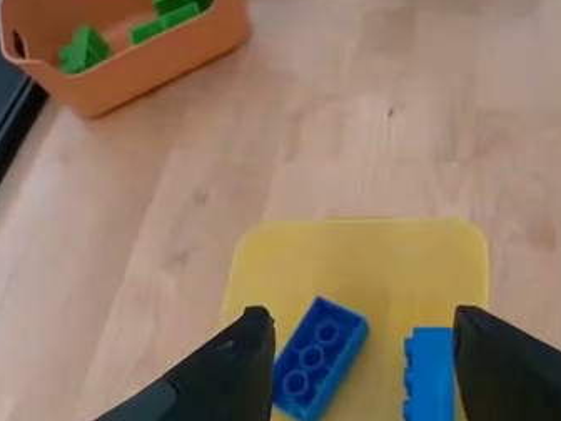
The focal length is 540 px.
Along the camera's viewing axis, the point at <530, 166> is 34 cm out.
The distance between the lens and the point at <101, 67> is 45 cm.
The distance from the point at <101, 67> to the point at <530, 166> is 33 cm.
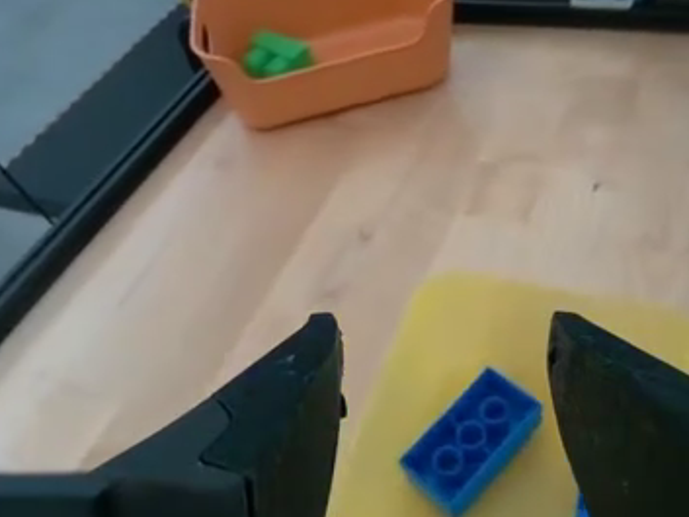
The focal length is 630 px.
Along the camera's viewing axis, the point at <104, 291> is 43 cm out.
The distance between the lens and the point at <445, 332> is 31 cm.
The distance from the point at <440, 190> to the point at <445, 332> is 15 cm.
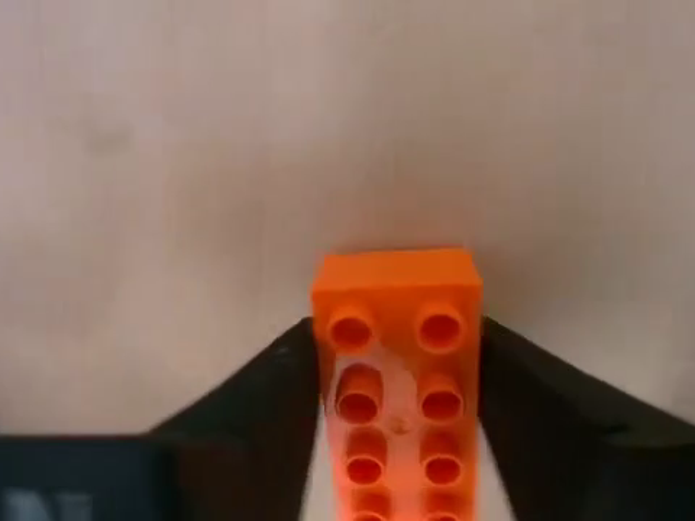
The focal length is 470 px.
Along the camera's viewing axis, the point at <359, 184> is 10 cm out.
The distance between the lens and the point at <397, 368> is 10 cm.
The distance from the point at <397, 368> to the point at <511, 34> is 7 cm.
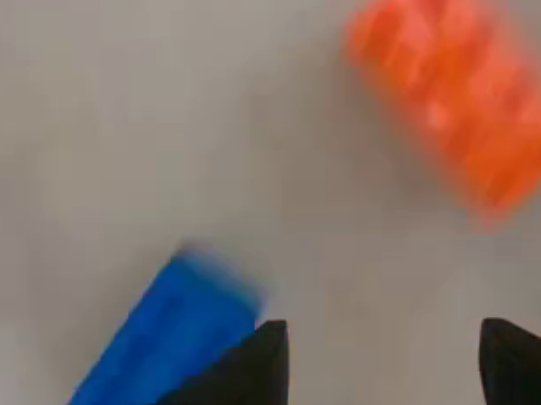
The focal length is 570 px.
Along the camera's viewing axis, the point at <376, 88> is 16 cm out.
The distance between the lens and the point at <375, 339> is 17 cm.
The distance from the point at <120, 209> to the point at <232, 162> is 4 cm.
